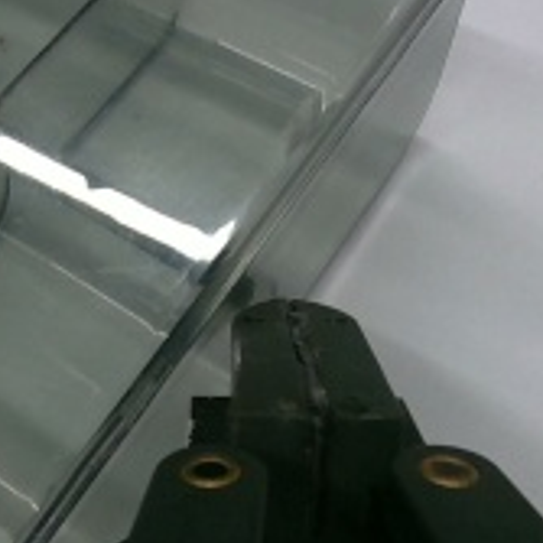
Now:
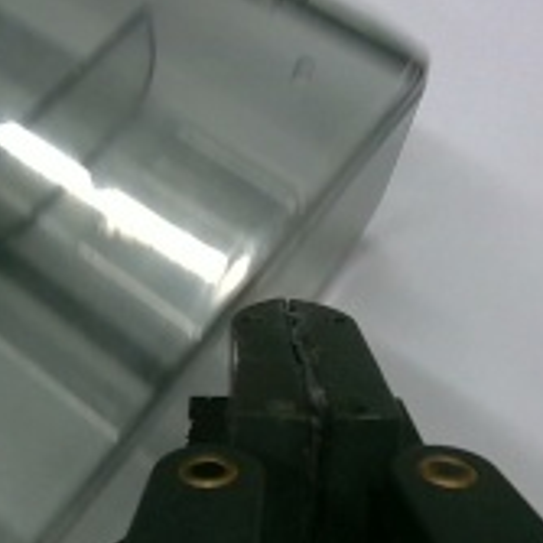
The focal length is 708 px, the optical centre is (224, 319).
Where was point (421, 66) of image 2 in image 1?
out of view
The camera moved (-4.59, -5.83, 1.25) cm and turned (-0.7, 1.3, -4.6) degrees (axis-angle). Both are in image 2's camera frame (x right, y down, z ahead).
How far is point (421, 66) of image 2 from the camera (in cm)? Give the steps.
Match in image 1: out of view, so can't triangulate
Depth by eye ≈ 17.4 cm
